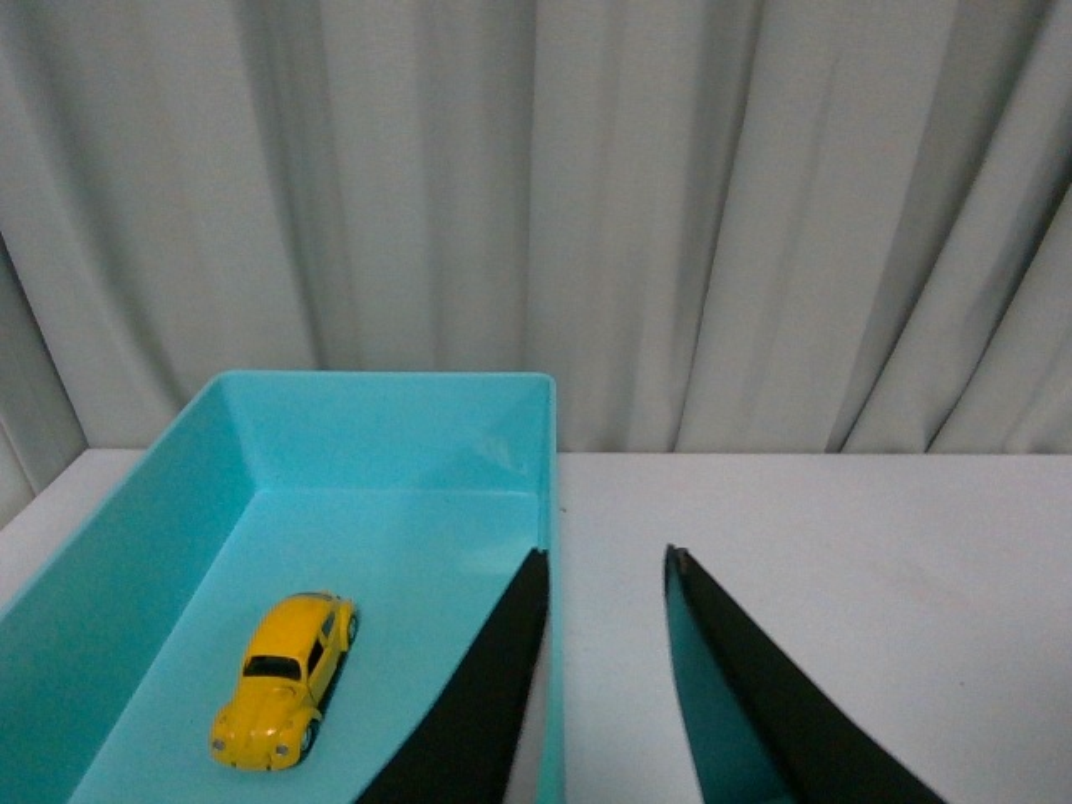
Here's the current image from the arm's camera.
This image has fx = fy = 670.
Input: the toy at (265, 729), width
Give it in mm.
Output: approx. 45 millimetres
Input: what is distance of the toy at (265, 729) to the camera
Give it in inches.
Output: approx. 12.2 inches
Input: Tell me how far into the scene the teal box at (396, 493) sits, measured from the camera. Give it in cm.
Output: approx. 51.2 centimetres
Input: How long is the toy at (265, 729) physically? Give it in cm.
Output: approx. 9.1 centimetres
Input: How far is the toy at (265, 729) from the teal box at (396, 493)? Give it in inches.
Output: approx. 8.7 inches
